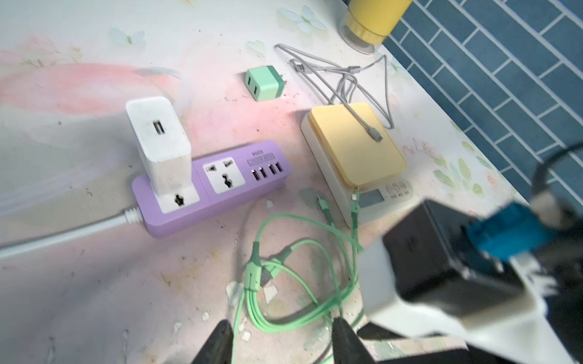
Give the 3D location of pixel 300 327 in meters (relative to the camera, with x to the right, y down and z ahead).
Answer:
(0.008, 0.135, 0.218)

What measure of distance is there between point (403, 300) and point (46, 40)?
0.413 m

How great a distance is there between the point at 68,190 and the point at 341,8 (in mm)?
696

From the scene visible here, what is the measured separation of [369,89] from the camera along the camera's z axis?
0.490 m

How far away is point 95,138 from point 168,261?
0.466 ft

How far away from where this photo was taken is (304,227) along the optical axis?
27.2cm

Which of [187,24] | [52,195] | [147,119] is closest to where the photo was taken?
[147,119]

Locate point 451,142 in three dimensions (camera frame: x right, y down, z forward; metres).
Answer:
(0.357, -0.080, 0.528)

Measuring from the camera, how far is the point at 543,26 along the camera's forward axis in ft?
1.555

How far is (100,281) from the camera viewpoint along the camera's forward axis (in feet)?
0.573

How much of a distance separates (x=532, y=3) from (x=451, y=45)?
130 millimetres

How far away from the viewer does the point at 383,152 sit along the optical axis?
0.345 m

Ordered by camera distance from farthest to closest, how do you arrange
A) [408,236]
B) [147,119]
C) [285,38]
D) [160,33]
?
[285,38], [160,33], [147,119], [408,236]

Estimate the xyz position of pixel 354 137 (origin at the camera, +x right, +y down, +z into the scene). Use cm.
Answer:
(9.0, -5.9, 33.5)

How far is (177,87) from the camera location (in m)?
0.296

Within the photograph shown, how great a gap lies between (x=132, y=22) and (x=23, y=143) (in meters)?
0.215

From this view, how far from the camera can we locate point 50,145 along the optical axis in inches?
8.10

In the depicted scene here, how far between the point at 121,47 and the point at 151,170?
23.0 cm

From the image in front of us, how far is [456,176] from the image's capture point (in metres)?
0.470

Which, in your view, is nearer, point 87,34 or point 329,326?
point 329,326

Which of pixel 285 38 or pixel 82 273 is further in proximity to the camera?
pixel 285 38

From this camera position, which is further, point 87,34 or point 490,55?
point 490,55

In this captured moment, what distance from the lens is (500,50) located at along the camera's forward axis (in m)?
0.522
